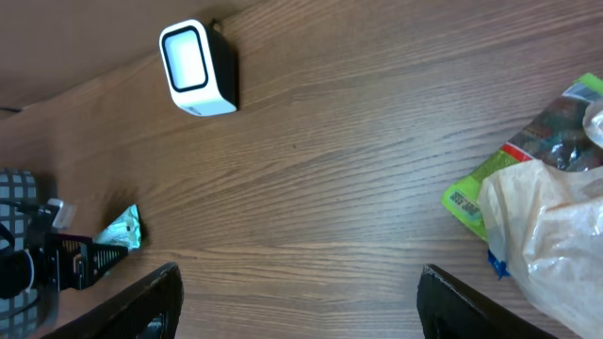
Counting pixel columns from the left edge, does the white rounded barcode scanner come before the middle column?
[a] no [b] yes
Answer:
[b]
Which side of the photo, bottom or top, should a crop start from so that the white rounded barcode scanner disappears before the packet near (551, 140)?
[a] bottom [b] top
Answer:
[b]
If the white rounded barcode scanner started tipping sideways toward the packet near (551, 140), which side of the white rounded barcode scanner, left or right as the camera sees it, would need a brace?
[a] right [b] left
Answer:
[a]
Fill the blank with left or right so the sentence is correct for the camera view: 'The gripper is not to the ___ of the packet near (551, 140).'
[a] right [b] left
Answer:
[a]
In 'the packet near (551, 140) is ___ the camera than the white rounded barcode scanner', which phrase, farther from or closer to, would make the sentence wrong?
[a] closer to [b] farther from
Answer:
[b]
